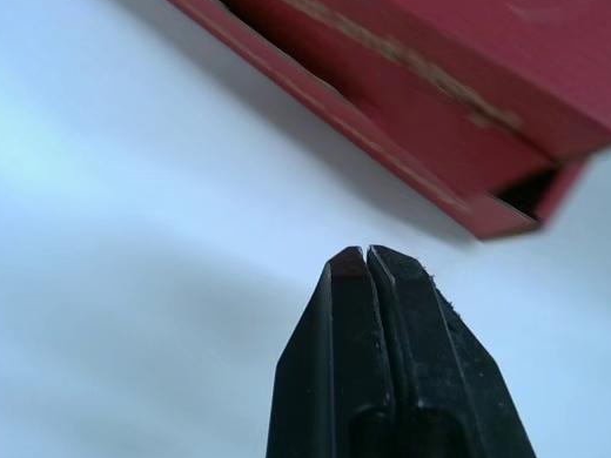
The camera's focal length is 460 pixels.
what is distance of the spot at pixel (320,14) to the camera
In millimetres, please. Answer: 131 mm
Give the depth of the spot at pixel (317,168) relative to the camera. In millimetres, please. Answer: 185 mm
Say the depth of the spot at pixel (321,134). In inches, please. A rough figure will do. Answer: 7 in
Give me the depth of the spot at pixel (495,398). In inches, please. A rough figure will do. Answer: 2 in
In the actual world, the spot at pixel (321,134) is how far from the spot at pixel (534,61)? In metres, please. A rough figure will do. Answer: 0.10 m
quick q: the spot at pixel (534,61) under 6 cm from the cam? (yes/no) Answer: No
